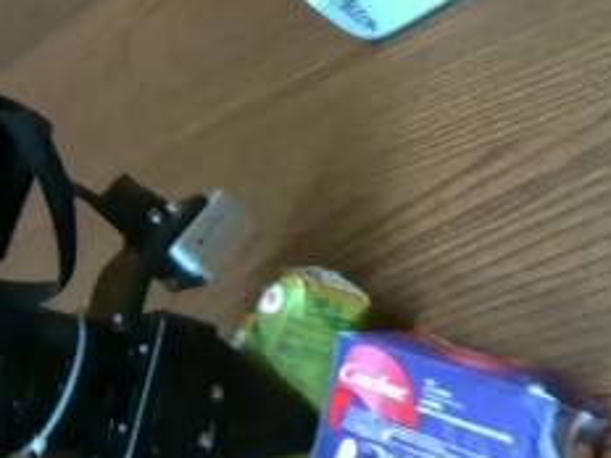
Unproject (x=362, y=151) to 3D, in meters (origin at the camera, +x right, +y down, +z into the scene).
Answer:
(0.034, -0.044, 0.501)

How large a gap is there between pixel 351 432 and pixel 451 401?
2.31 inches

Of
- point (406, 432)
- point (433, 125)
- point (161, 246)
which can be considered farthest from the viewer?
point (433, 125)

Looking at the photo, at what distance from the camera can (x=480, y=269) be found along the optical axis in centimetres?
42.0

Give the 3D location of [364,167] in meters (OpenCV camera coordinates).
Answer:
(0.036, -0.035, 0.496)

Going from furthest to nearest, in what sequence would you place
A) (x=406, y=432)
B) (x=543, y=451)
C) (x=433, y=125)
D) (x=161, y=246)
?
1. (x=433, y=125)
2. (x=161, y=246)
3. (x=406, y=432)
4. (x=543, y=451)

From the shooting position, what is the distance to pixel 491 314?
1.344ft

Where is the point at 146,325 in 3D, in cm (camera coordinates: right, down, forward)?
(-6.2, 4.0, 36.8)

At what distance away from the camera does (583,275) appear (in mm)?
375

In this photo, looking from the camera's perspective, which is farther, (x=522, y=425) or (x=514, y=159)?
(x=514, y=159)

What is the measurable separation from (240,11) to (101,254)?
0.692 feet

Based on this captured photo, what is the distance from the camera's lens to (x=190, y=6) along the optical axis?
66.7cm

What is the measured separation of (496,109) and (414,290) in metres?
0.104

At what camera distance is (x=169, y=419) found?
0.358 meters

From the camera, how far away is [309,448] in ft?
1.373

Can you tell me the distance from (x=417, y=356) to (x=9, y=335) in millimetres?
159

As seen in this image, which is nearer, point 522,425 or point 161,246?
point 522,425

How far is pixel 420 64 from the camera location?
0.479 meters

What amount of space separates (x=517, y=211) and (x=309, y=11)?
0.223m

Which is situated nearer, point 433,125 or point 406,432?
point 406,432

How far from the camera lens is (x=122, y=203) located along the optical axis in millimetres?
410

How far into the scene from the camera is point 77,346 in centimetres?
36.0

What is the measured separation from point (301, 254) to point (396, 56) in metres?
0.129
